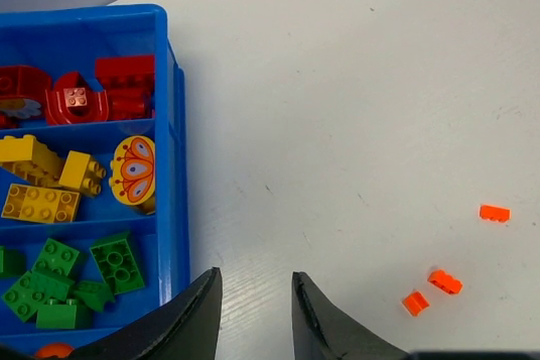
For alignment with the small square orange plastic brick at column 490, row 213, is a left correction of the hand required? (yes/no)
No
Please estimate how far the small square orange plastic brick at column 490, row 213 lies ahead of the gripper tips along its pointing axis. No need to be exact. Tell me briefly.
Something like 6 inches.
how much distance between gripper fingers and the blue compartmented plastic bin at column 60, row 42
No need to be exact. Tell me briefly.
It's 12 inches.
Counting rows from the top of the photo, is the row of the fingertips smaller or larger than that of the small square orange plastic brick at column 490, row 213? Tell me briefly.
The row number is larger for the fingertips.
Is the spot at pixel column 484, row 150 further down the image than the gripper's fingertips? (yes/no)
No.
